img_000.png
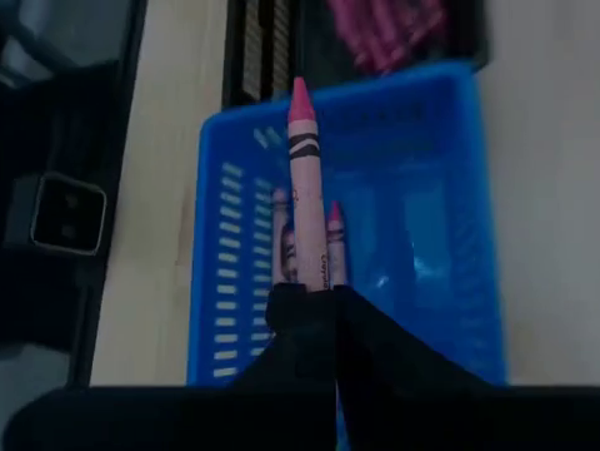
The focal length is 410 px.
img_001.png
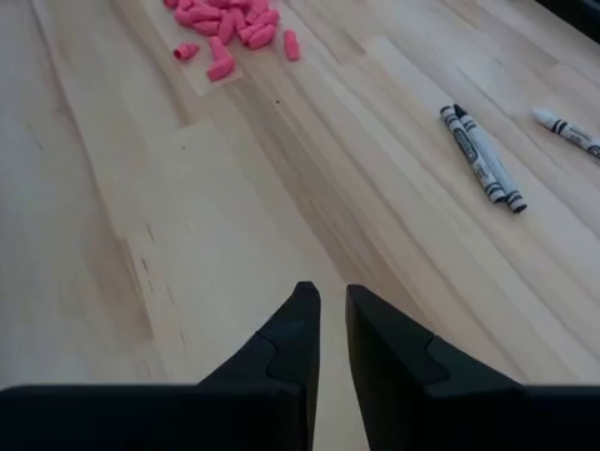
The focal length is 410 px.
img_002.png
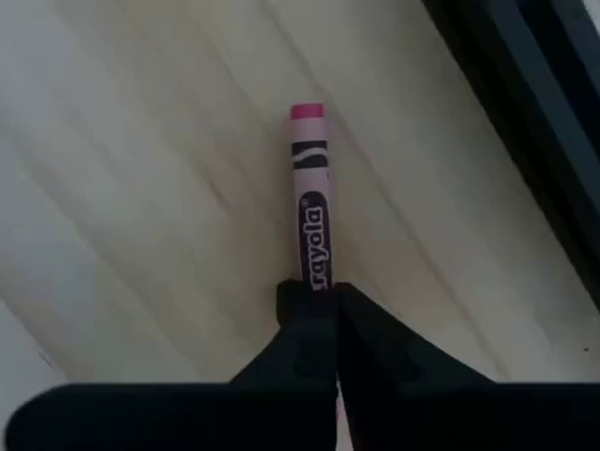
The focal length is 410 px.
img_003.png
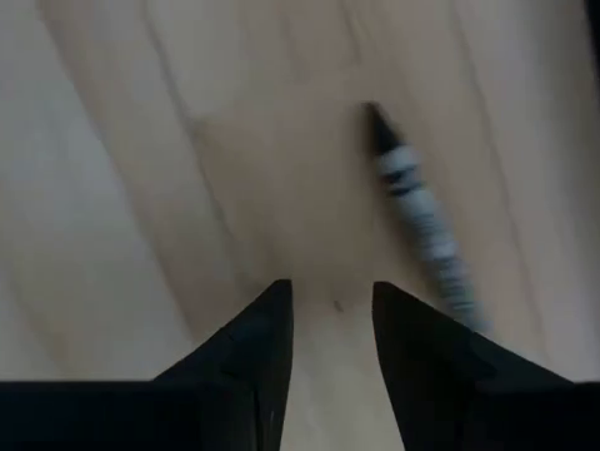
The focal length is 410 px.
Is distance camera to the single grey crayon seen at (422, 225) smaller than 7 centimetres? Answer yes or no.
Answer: No.
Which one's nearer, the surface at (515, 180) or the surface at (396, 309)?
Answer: The surface at (396, 309).
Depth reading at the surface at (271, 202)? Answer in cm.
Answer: 10.8 centimetres.
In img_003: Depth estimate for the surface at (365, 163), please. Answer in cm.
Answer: 10.8 centimetres.
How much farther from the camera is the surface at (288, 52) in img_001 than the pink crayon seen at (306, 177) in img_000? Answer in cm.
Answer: 22.5 centimetres.
